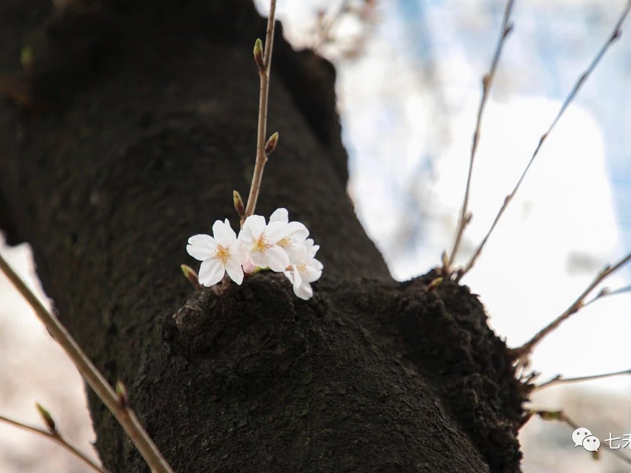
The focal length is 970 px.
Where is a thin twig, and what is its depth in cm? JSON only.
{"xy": [612, 450], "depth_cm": 68.4}
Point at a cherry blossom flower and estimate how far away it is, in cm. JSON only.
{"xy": [218, 254], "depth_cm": 55.0}
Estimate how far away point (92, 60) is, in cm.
82.2
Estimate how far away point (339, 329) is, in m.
0.59
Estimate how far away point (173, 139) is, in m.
0.74
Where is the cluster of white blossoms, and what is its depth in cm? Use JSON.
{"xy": [258, 252], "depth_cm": 55.3}
